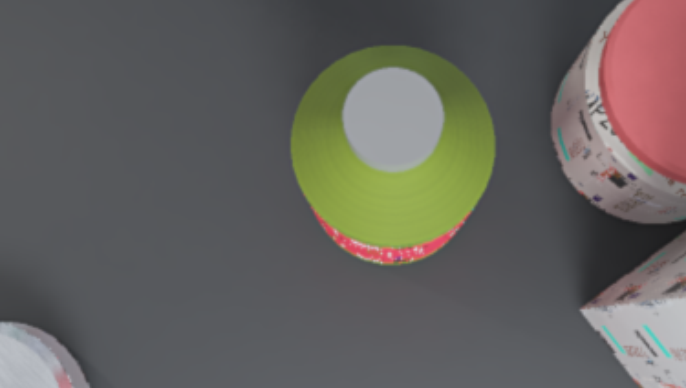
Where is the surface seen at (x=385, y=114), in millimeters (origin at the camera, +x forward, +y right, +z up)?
(335, 12, 24)

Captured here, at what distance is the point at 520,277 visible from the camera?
48.7 centimetres

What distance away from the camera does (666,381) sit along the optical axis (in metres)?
0.421

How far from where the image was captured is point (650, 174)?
1.307 ft

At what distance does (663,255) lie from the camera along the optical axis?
458 millimetres

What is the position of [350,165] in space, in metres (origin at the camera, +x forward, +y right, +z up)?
(0.357, 0.002, 0.009)

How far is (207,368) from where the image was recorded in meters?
0.487

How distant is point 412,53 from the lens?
1.251 ft

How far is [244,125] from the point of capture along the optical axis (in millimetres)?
500

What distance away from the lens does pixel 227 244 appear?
493 mm

